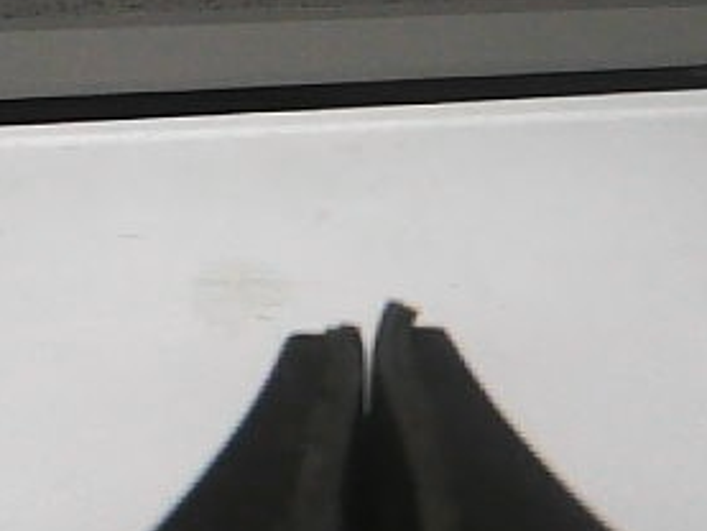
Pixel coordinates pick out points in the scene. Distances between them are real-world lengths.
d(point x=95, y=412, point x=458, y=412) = 14.2 in
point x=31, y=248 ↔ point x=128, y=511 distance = 5.7 in
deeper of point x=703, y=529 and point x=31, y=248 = point x=31, y=248
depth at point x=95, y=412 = 17.6 in
